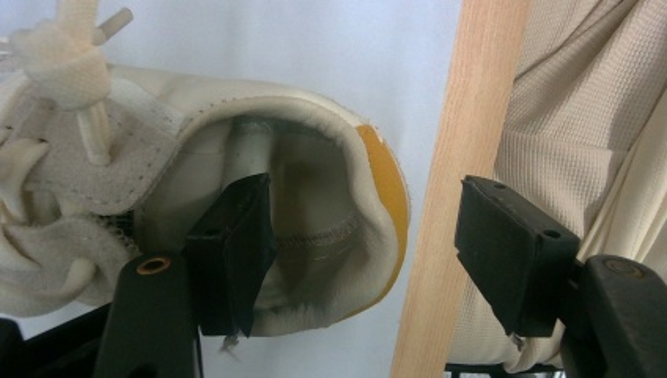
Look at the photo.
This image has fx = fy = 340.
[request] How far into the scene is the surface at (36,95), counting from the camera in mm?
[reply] 76 millimetres
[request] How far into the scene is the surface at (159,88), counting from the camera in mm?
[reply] 81 millimetres
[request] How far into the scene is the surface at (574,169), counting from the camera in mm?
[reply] 222 millimetres
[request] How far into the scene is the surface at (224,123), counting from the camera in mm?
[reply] 96 millimetres
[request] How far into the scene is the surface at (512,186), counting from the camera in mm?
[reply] 236 millimetres
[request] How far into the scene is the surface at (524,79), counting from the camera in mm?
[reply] 229 millimetres
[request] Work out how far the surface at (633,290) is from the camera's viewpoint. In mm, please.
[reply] 61 millimetres
